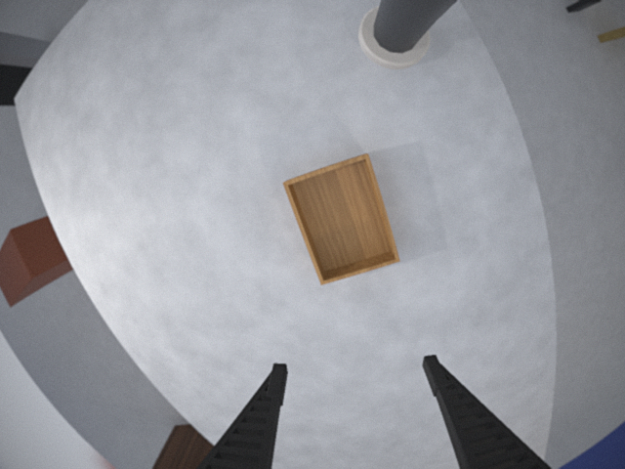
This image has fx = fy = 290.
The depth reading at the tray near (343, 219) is 14.8 in.
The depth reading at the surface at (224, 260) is 16.2 in.
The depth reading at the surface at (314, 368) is 18.0 in.
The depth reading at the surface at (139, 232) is 16.3 in.
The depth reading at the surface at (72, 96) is 14.1 in.
